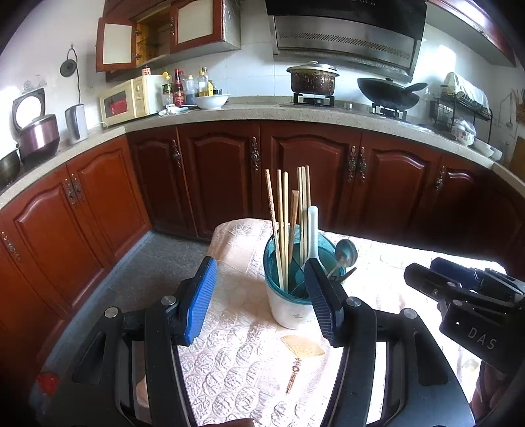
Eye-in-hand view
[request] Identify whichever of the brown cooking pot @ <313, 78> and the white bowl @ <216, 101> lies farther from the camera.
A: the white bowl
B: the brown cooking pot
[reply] A
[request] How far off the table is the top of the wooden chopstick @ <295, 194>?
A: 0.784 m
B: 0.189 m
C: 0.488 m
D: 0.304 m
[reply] B
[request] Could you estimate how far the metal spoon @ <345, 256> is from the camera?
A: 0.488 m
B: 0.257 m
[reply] B
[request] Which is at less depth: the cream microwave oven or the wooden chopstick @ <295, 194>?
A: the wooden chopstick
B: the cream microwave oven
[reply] A
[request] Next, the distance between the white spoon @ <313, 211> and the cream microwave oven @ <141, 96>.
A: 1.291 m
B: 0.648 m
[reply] A
